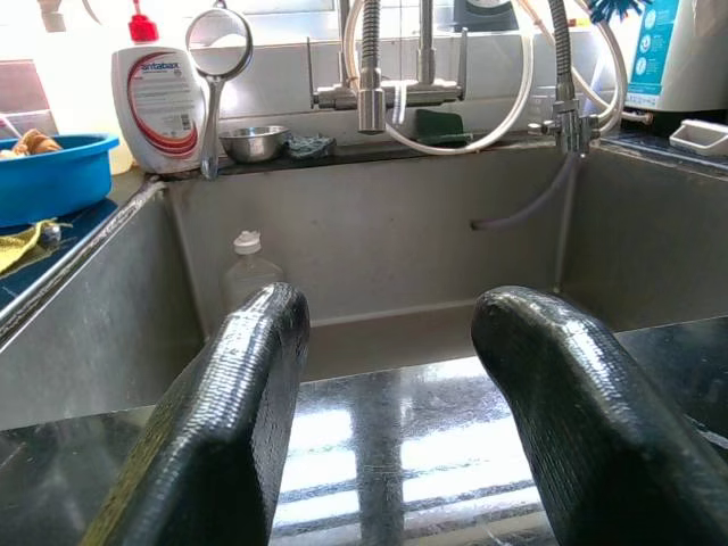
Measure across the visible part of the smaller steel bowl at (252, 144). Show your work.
Real size ≈ 7.1 cm
Endpoints: (222, 144), (283, 144)
Apparent size = 283 - 222 = 61 px
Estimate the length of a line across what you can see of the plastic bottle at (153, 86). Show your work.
Real size ≈ 8.7 cm
Endpoints: (114, 94), (196, 78)
Apparent size = √((196 - 114)² + (94 - 78)²) = 84 px
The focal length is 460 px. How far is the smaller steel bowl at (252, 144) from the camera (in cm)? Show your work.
Distance from the camera = focal length · real size / apparent size = 460 · 7.1 / 61 = 53.5 cm
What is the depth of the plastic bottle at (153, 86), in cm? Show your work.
Distance from the camera = focal length · real size / apparent size = 460 · 8.7 / 84 = 47.6 cm
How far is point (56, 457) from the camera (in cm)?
14.3
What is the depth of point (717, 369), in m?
0.163
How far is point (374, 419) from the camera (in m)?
0.148
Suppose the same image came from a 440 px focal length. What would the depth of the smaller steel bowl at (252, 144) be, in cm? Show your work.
Distance from the camera = focal length · real size / apparent size = 440 · 7.1 / 61 = 51.2 cm
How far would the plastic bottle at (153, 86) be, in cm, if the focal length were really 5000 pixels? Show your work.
Distance from the camera = focal length · real size / apparent size = 5000 · 8.7 / 84 = 517.9 cm
